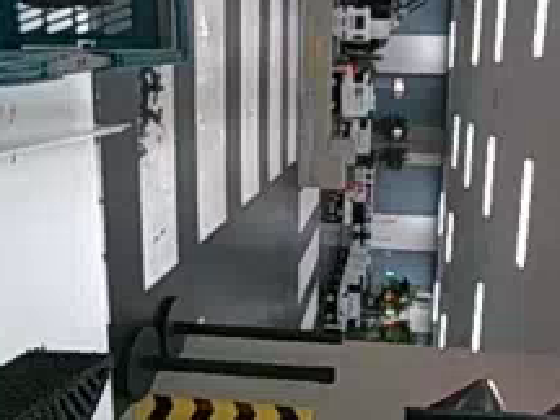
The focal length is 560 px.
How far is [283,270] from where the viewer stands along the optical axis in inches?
245.17

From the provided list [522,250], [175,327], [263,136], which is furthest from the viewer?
[522,250]

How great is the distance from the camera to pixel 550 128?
544.4 cm

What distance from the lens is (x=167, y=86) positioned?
2.762 metres

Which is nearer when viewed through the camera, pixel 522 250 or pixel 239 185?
pixel 239 185

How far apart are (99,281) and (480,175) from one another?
9271 mm

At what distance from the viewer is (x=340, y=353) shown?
307.8cm

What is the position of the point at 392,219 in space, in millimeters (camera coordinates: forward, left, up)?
(13220, -2691, -209)

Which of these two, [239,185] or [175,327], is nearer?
[175,327]

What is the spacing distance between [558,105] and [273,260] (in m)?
3.185

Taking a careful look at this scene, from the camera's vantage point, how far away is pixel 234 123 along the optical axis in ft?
12.940

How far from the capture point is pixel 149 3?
454mm

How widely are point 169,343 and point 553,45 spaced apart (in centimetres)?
476.9

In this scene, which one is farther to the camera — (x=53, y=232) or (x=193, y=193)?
(x=193, y=193)

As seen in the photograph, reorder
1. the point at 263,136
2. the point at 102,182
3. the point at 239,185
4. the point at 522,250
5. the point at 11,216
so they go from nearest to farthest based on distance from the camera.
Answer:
the point at 11,216
the point at 102,182
the point at 239,185
the point at 263,136
the point at 522,250

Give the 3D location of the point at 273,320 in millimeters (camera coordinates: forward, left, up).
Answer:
(5735, 51, -1100)

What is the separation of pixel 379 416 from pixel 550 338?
3.388 m

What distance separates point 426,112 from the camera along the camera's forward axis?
12.685 m

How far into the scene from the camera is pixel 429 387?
8.897ft

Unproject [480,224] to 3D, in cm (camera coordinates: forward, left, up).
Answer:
(895.4, -328.1, -23.3)

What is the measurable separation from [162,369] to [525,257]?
4923 millimetres

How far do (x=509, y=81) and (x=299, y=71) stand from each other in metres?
3.102

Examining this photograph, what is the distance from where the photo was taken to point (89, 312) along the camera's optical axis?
0.677 m
